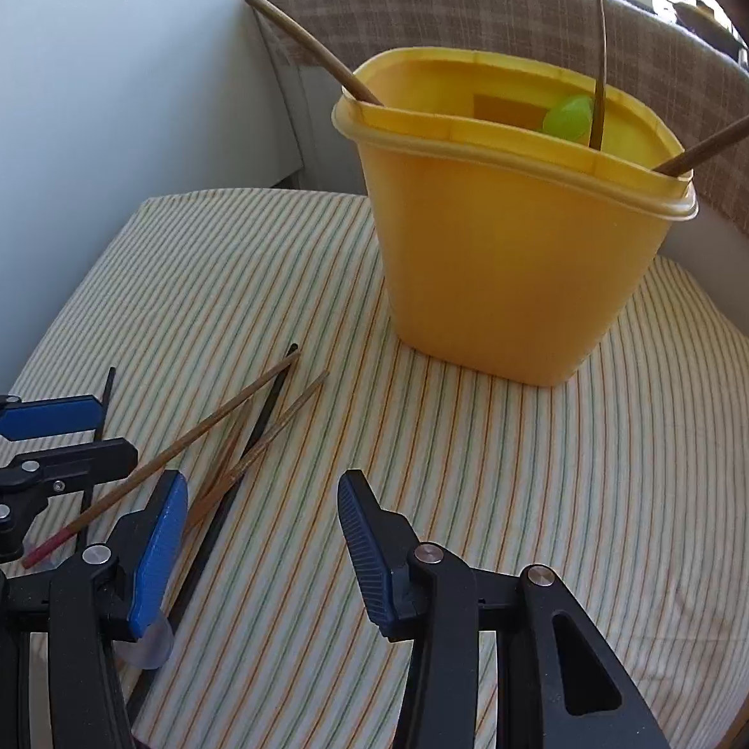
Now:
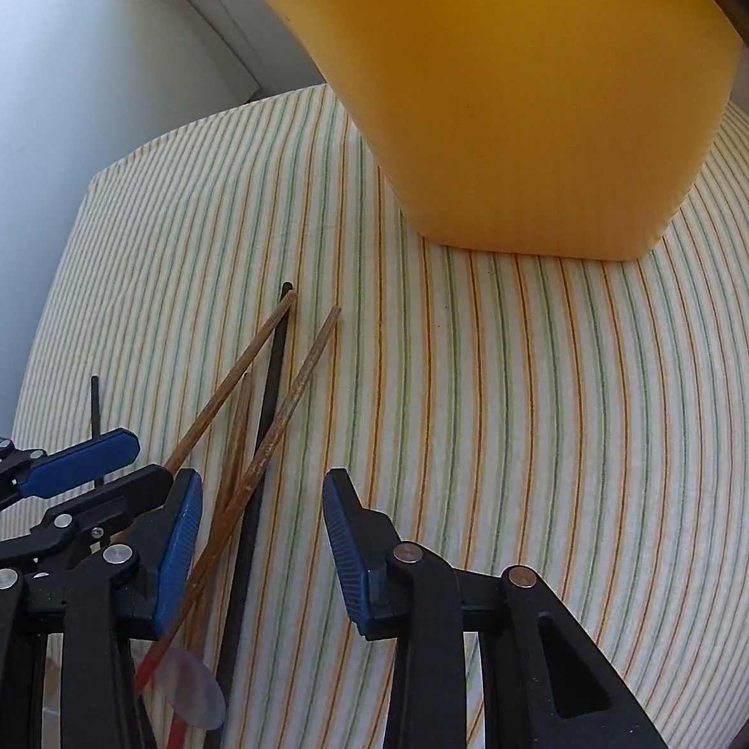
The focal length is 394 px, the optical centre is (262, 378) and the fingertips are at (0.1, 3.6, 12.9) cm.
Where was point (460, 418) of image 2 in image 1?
[393, 469]
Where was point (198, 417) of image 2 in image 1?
[200, 423]
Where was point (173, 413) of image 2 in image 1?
[178, 416]
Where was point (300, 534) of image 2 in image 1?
[261, 523]
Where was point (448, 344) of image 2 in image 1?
[397, 415]
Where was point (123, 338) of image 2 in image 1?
[147, 345]
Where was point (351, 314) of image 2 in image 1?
[335, 378]
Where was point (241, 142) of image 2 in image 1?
[286, 221]
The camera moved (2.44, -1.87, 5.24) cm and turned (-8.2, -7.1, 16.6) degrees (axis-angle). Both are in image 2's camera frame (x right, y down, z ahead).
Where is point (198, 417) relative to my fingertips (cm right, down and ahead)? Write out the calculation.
Match in image 1: (200, 423)
Lens distortion: small
Corrected for the turn = (200, 423) rotated by (8.2, 7.1, -16.6) degrees = (256, 376)
Parallax in x = 256 - 198 = 58 px
Pixels from centre = 256 - 262 = -6 px
Depth = (focal length * move right - pixels from centre * move ahead) / parallax = (394 * 2.44 - (-6) * 5.24) / 58 = (961.36 - (-31.44)) / 58 = 992.8 / 58 = 17.1 cm
Right of the camera = (x - centre x) * depth / focal length = (198 - 262) * 17.1 / 394 = -2.8 cm
Down from the camera = (y - centre y) * depth / focal length = (417 - 378) * 17.1 / 394 = 1.7 cm
Offset = (right, down, depth) - fingertips = (-2.8, 1.7, 17.1) - (0.1, 3.6, 12.9) = (-2.9, -1.9, 4.2) cm
Between the fingers? no
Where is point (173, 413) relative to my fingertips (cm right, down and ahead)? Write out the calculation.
Match in image 1: (178, 416)
Lens distortion: small
Corrected for the turn = (178, 416) rotated by (8.2, 7.1, -16.6) degrees = (234, 375)
Parallax in x = 234 - 173 = 61 px
Pixels from centre = 234 - 262 = -28 px
Depth = (focal length * move right - pixels from centre * move ahead) / parallax = (394 * 2.44 - (-28) * 5.24) / 61 = (961.36 - (-146.72)) / 61 = 1108.08 / 61 = 18.2 cm
Right of the camera = (x - centre x) * depth / focal length = (173 - 262) * 18.2 / 394 = -4.1 cm
Down from the camera = (y - centre y) * depth / focal length = (413 - 378) * 18.2 / 394 = 1.6 cm
Offset = (right, down, depth) - fingertips = (-4.1, 1.6, 18.2) - (0.1, 3.6, 12.9) = (-4.2, -2.0, 5.3) cm
Between the fingers? no
